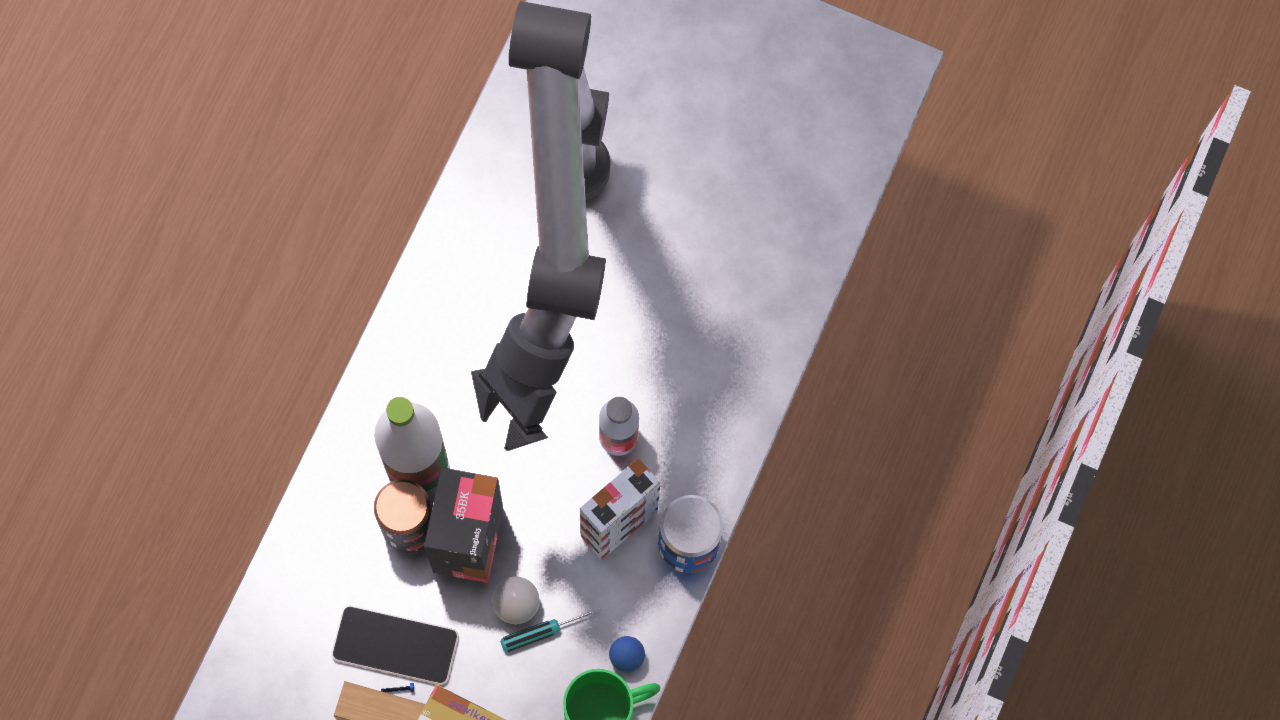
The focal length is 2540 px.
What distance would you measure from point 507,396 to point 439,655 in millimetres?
471

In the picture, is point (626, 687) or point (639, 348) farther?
point (639, 348)

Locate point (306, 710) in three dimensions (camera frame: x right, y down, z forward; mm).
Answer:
(-395, 415, 3008)

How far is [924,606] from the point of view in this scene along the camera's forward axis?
12.124 ft

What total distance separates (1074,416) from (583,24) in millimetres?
1072

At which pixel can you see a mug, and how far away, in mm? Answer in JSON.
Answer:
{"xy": [603, 696], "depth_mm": 3014}

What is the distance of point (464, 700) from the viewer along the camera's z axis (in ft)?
9.175

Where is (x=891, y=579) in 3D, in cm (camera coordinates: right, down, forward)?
(36.7, 32.0, 370.5)

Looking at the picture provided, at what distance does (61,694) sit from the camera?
143.44 inches

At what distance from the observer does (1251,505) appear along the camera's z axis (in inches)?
147.33

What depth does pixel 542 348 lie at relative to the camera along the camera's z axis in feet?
8.614

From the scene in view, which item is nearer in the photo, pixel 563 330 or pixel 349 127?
pixel 563 330

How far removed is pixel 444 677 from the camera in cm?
301.3

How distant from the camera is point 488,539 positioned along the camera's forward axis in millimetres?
2941

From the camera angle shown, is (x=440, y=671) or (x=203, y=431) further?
(x=203, y=431)

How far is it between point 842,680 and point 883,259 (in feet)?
2.104

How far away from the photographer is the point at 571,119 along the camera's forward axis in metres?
2.524

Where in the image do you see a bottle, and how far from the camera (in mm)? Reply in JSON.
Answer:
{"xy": [618, 426], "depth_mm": 2984}

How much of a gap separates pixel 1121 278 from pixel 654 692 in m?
0.965
